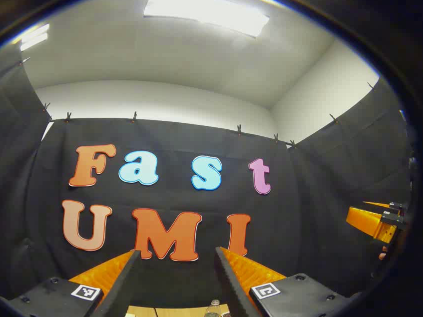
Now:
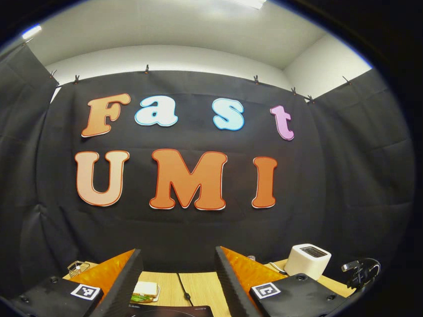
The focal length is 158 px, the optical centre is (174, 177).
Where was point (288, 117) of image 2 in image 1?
[266, 169]
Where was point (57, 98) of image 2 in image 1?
[48, 135]
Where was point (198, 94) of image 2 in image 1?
[179, 150]
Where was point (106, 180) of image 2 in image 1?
[90, 230]
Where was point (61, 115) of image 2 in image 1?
[51, 156]
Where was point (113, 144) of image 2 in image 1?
[98, 196]
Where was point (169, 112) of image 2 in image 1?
[150, 170]
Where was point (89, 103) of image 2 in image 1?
[77, 149]
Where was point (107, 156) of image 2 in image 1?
[92, 208]
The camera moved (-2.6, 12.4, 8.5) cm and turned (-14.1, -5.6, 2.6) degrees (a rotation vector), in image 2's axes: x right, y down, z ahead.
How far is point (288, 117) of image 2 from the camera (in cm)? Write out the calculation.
In image 1: (266, 169)
Lens distortion: too large to triangulate
Estimated depth ~ 73.7 cm
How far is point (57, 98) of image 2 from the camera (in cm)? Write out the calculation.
In image 1: (48, 135)
Lens distortion: too large to triangulate
Estimated depth ~ 80.3 cm
